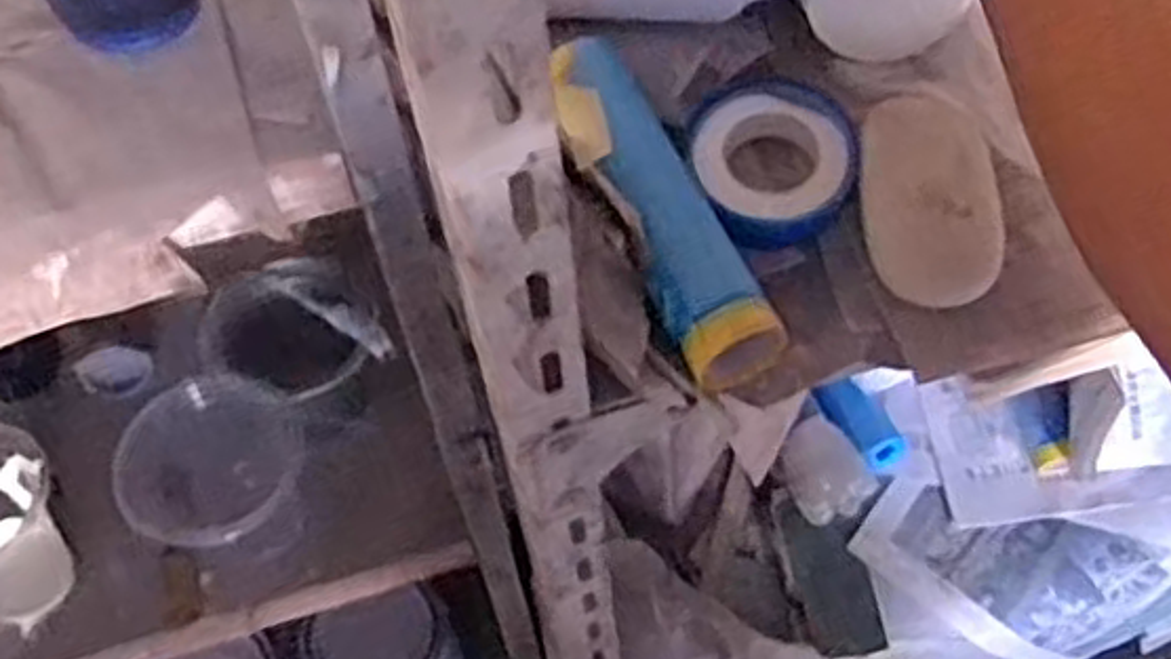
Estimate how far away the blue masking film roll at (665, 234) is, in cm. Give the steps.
Endpoints: (558, 47), (754, 379)
Physical size: about 15.8 cm
Size in pixels = sqrt((754 - 558)^2 + (379 - 47)^2) = 386 px
Focal length: about 1170 px
Depth = focal length * physical size / size in pixels = 1170 * 15.8 / 386 = 47.9 cm
